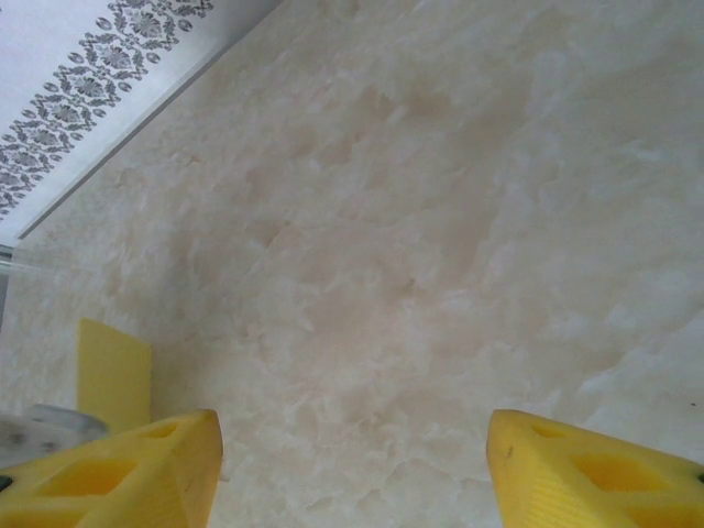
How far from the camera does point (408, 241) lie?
28.7cm

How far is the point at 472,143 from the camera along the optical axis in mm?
277

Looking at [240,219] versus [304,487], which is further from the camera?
[240,219]

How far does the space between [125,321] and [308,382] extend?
27.5cm

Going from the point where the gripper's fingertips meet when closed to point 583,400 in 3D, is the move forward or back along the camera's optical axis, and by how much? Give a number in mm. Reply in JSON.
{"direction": "forward", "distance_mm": 115}

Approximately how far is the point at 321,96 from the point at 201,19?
205mm

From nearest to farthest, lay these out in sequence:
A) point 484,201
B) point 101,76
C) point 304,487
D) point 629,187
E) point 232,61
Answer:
point 629,187 → point 484,201 → point 304,487 → point 232,61 → point 101,76

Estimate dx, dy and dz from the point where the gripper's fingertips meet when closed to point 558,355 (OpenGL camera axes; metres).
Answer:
(0.104, -0.009, -0.126)

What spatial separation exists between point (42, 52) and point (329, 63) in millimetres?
338

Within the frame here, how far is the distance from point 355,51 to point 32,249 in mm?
648

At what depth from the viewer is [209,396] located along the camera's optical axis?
1.197 ft

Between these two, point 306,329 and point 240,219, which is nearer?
point 306,329

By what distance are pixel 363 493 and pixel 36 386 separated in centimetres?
52.7

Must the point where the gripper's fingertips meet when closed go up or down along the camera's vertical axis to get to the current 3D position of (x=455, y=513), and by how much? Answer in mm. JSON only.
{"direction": "down", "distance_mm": 95}

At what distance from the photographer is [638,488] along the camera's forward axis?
6.8 cm

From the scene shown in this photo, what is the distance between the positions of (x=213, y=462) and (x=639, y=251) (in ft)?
0.698

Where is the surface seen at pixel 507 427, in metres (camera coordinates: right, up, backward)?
(0.030, -0.030, -0.083)

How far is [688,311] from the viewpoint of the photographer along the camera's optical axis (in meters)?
0.193

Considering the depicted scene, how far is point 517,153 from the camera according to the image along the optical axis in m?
0.258

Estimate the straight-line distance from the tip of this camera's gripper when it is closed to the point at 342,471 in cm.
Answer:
20.5

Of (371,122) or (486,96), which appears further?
(371,122)

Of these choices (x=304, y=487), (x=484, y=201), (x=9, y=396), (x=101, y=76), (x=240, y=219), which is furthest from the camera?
(x=9, y=396)

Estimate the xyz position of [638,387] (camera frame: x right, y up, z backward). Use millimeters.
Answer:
(132, -55, -197)

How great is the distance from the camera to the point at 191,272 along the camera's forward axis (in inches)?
16.64

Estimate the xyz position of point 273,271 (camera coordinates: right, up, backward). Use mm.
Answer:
(-65, -2, -355)

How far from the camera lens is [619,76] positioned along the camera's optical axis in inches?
9.21

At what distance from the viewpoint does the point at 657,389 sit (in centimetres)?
19.3
